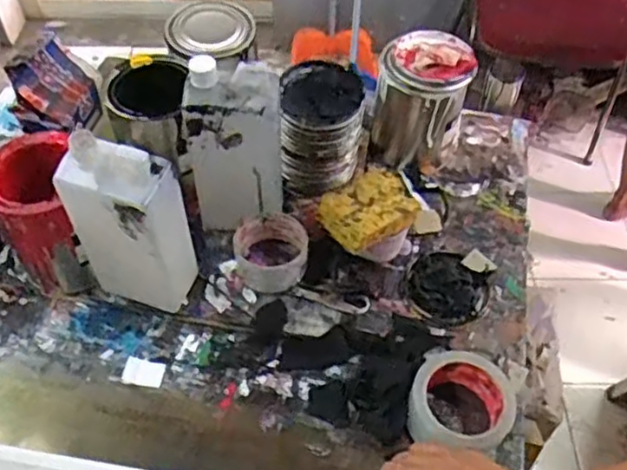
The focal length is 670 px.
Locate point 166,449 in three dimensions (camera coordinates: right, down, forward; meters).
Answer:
(-0.145, 0.213, 0.663)

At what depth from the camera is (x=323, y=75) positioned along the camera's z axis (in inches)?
30.36

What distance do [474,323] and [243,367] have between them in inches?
10.44

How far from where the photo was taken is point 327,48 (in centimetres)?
238.9

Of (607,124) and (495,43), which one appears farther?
(607,124)

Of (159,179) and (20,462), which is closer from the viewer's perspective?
(159,179)

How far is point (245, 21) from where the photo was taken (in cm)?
82.8

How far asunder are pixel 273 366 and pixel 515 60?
1.50 meters

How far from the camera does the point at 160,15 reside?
8.110ft

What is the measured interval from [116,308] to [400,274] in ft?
1.07

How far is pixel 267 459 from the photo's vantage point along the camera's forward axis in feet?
2.18

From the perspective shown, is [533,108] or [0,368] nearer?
[0,368]

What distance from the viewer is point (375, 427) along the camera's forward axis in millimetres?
682

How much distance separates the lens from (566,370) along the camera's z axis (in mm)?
1624

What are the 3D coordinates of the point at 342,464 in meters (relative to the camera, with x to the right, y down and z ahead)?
(0.028, 0.227, 0.662)

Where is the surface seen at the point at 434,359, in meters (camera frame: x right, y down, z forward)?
(0.122, 0.125, 0.673)

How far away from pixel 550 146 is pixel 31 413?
1812mm

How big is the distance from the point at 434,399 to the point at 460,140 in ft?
1.27

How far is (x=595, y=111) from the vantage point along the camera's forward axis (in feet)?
6.90

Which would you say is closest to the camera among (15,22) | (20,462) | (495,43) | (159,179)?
(159,179)

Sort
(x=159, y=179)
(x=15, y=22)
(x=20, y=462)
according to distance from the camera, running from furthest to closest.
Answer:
(x=15, y=22) > (x=20, y=462) > (x=159, y=179)

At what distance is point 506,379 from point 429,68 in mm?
358

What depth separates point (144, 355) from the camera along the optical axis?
72.4 centimetres
